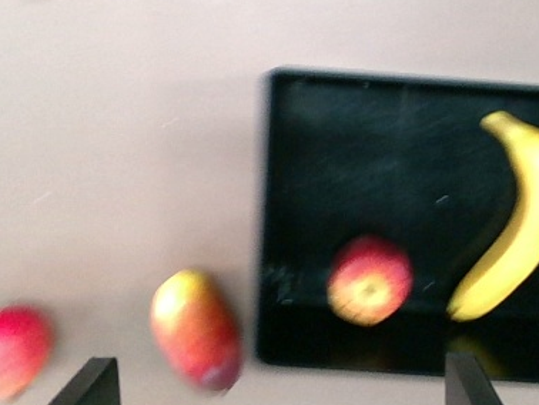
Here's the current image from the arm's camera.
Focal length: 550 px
Along whichever side is longest, how long is the red-yellow mango-like fruit at (194, 327), in m?
=> 0.116 metres
What's the distance from my viewpoint to the banana, in m?
=> 0.461 metres
how far the banana at (536, 156) from the red-yellow mango-like fruit at (194, 327)
Give it in m.
=> 0.331 metres
Judging by the image, how wide do you think the red-yellow mango-like fruit at (194, 327) is, in m?
=> 0.067 metres
Please tell me the depth of the red-yellow mango-like fruit at (194, 327) as seen from the camera. Give it in m.
=> 0.490 metres
